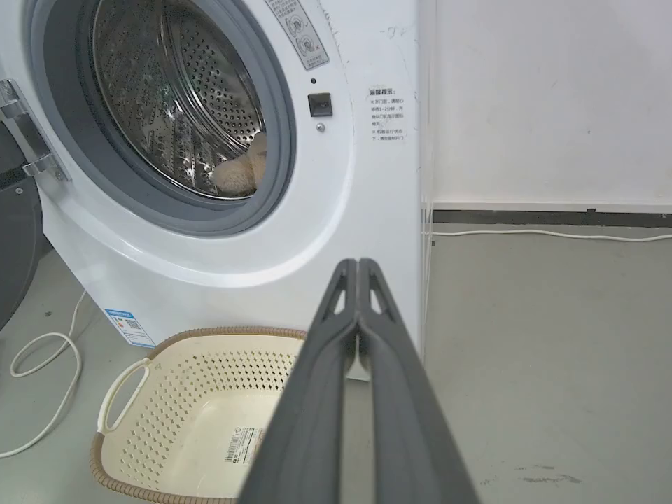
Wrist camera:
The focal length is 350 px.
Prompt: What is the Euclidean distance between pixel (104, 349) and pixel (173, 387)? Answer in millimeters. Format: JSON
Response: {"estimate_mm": 319}

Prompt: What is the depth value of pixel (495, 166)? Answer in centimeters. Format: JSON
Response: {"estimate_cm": 82}

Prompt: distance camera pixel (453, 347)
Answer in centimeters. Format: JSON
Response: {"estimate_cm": 65}

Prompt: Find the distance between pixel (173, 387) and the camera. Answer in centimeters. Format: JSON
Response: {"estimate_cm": 57}

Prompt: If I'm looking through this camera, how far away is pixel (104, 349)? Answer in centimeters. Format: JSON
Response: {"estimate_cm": 77}

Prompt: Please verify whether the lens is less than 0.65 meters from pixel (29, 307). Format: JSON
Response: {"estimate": false}

